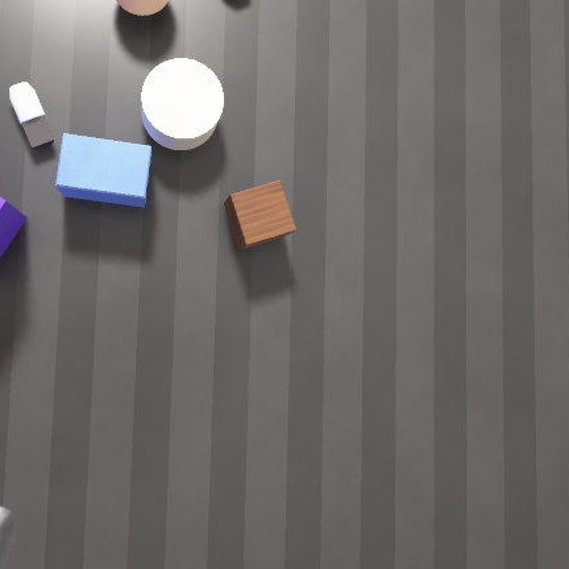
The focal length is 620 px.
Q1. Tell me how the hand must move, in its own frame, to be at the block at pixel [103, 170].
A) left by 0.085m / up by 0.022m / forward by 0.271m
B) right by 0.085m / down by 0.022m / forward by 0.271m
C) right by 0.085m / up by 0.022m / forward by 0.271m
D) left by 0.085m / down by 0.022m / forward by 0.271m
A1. A

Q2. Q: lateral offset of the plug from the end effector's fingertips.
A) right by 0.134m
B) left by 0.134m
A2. B

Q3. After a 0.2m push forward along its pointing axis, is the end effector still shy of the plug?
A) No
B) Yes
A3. B

